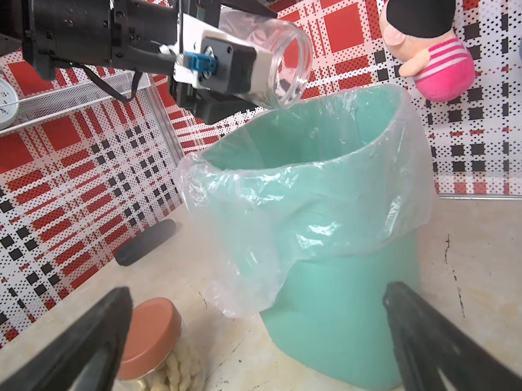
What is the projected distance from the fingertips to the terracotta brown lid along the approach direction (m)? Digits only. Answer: 0.134
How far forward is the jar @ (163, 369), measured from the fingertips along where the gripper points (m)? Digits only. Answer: 0.100
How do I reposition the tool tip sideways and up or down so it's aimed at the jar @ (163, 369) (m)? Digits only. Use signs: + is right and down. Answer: (-0.104, 0.239)
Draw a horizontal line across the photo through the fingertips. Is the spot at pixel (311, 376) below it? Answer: yes
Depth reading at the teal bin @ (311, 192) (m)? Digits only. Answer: 0.192
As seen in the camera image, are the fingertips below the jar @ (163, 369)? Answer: no
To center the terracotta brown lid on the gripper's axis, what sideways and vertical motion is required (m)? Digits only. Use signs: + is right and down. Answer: (-0.120, 0.211)
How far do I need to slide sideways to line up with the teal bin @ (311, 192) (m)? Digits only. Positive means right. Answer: 0.040
